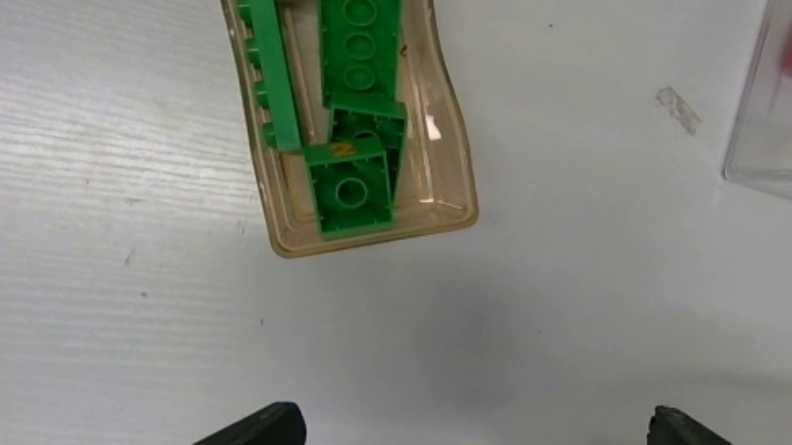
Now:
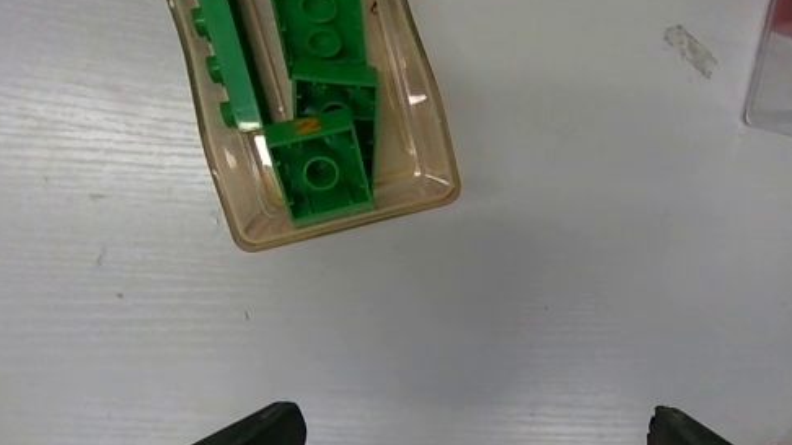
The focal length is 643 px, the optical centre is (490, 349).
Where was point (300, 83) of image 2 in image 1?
[337, 112]
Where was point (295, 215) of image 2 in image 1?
[324, 229]
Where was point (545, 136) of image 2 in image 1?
[547, 175]
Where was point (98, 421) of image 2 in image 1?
[109, 414]
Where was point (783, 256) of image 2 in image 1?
[752, 298]
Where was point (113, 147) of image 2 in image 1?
[153, 156]
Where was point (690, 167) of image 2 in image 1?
[674, 212]
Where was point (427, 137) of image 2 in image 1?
[444, 168]
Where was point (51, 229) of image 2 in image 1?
[85, 227]
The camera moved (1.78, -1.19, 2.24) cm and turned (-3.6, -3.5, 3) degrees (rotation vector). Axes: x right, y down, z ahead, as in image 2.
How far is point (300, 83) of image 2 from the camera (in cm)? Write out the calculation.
Match in image 1: (337, 112)
Lens distortion: small
Without the rotation = (337, 112) rotated by (3.6, 3.5, -3) degrees = (361, 76)
Shift in x = 361 - 300 = 61 px
Pixels from centre = 361 - 490 = -129 px
Depth = (focal length * move right - pixels from centre * move ahead) / shift = (643 * 1.78 - (-129) * 2.24) / 61 = (1144.54 - (-288.96)) / 61 = 1433.5 / 61 = 23.5 cm
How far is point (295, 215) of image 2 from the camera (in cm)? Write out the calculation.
Match in image 1: (324, 229)
Lens distortion: small
Without the rotation = (324, 229) rotated by (3.6, 3.5, -3) degrees = (356, 197)
Shift in x = 356 - 295 = 61 px
Pixels from centre = 356 - 490 = -134 px
Depth = (focal length * move right - pixels from centre * move ahead) / shift = (643 * 1.78 - (-134) * 2.24) / 61 = (1144.54 - (-300.16)) / 61 = 1444.7 / 61 = 23.7 cm
